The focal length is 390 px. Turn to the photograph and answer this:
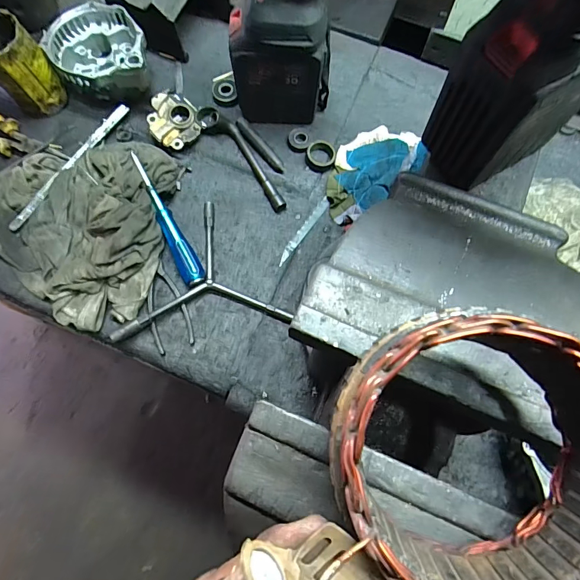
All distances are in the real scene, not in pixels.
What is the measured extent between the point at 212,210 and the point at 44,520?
4.176 feet

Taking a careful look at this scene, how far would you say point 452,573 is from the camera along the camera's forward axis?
0.15 m

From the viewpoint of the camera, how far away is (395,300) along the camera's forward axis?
228 millimetres

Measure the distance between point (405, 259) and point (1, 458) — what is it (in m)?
1.52

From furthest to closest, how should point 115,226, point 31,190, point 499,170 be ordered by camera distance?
point 31,190 → point 115,226 → point 499,170

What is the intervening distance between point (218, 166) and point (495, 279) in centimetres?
43.4

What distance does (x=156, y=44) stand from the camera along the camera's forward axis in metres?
0.61

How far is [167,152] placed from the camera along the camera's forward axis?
0.56 m

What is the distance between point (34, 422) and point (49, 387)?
117 millimetres

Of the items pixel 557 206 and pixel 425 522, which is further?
pixel 557 206

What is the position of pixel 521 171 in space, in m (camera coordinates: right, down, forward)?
(0.229, -0.117, 0.389)

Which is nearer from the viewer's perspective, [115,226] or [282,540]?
[282,540]

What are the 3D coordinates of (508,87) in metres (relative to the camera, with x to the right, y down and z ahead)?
(0.152, -0.140, 0.273)

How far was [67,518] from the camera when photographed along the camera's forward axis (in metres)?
1.24

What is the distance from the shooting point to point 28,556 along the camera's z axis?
3.954 feet

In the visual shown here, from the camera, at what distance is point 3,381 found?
130.5 cm

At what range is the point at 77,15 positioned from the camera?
551 millimetres

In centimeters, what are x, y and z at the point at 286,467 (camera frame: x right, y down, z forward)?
(-0.2, 9.0, 20.1)

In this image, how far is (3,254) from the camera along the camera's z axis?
0.52 m

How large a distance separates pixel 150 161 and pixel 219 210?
0.11m

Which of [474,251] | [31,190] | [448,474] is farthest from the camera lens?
[31,190]

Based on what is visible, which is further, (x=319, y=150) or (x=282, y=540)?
(x=319, y=150)

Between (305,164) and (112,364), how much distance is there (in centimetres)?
104.3
